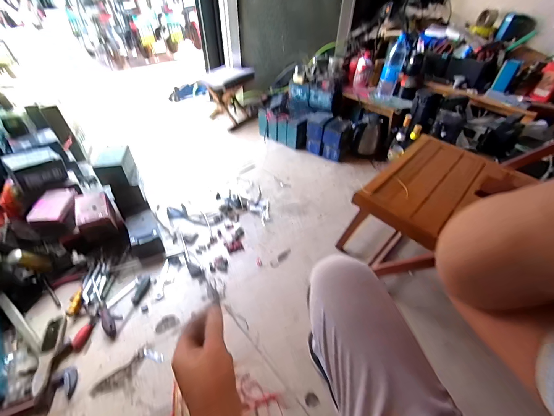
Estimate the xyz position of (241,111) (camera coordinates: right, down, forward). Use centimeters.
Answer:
(-23.8, -65.0, 180.0)

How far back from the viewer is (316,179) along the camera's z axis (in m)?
1.371

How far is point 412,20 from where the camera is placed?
1.396 metres

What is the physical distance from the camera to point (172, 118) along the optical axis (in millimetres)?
1878

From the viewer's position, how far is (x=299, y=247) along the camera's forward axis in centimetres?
105.4

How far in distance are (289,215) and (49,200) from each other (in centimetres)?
88.3

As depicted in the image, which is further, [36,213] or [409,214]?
[36,213]

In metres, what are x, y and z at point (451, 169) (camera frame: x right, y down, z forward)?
(0.566, -0.123, 0.860)

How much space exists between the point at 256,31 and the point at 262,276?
1.535 m

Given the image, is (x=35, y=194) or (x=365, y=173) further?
(x=365, y=173)

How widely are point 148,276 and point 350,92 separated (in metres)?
1.361

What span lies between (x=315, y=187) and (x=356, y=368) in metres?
0.997

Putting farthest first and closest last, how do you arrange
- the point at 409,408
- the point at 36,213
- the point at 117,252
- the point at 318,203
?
the point at 318,203, the point at 117,252, the point at 36,213, the point at 409,408

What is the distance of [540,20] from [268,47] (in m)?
1.330

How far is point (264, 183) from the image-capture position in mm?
1309

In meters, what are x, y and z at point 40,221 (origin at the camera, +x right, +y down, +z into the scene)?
(-0.790, 0.047, 0.888)

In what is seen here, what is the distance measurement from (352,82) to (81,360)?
68.85 inches

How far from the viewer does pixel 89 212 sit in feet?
2.955

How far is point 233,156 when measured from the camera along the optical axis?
1.560 metres

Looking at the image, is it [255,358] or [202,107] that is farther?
[202,107]

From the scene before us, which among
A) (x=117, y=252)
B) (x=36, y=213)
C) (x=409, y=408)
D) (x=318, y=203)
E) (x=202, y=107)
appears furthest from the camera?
(x=202, y=107)

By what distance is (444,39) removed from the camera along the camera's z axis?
1273 millimetres

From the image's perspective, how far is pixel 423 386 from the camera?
38.8 centimetres
